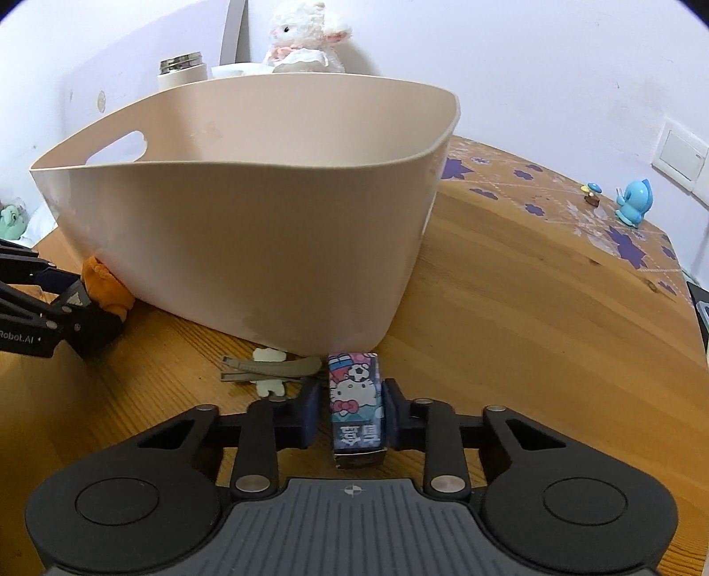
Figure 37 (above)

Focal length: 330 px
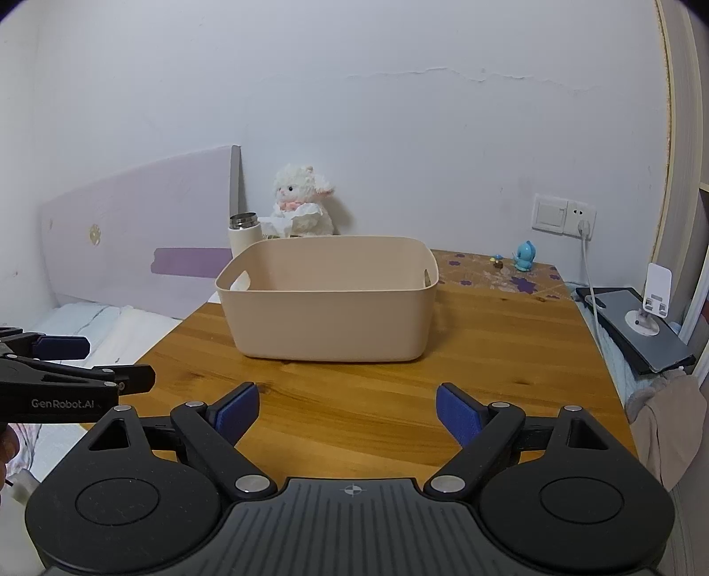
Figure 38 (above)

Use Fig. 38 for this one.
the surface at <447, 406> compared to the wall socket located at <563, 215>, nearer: the surface at <447, 406>
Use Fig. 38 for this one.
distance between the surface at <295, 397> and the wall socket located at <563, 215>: 0.732 metres
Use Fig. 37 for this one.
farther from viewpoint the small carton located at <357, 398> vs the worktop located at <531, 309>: the worktop
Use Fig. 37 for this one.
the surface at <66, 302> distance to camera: 0.153 metres
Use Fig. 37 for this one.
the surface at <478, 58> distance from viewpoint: 0.361 metres
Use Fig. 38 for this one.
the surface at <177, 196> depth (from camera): 0.880 metres
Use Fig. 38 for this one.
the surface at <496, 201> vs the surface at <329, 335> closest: the surface at <329, 335>
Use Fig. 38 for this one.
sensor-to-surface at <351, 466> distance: 0.308 metres
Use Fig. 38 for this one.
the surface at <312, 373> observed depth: 0.438 metres
